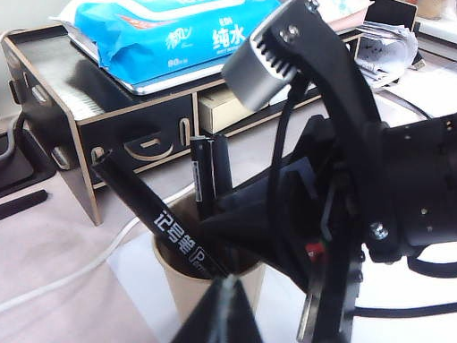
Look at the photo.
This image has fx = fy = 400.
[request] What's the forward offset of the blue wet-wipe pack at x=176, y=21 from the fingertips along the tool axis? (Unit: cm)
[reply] 29.2 centimeters
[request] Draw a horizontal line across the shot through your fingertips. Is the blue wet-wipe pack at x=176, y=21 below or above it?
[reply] above
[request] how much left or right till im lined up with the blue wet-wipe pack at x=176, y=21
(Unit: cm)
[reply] left: 7.4 centimeters
